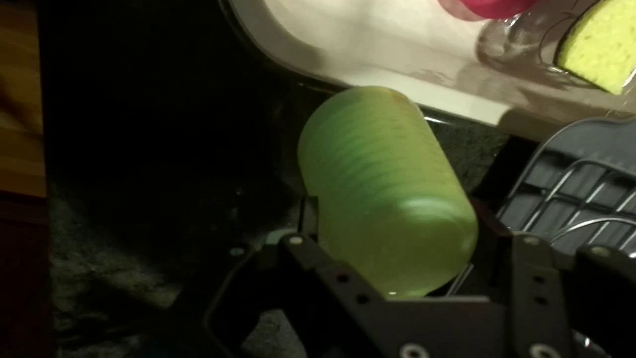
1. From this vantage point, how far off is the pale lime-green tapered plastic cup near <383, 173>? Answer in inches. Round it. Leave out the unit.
5
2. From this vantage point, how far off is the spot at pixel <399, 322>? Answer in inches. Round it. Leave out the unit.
3
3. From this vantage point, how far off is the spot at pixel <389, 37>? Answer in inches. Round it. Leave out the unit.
17
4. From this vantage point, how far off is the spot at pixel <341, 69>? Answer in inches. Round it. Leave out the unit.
10
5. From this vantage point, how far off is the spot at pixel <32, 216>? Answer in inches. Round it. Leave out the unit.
44
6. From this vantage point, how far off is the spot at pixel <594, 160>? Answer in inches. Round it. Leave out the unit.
10
